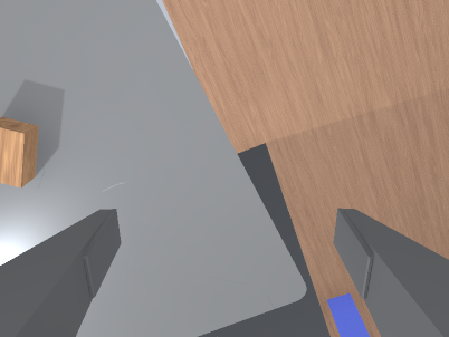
Query: How far must the arm move sideways so the gripper is aligned with the block? Answer in centimeters. Round it.
Result: Left: 14cm
Query: How far is the point at (93, 41) from the end of the gripper fingers? Answer in centimeters. Round it.
Result: 15cm
Query: How far must the fingertips go to be at the point at (134, 104)? Answer in centimeters. Round it.
Result: 13cm
Query: What advance is still needed to bring the fingertips level with the block? Answer in centimeters. Round it.
Result: 10cm
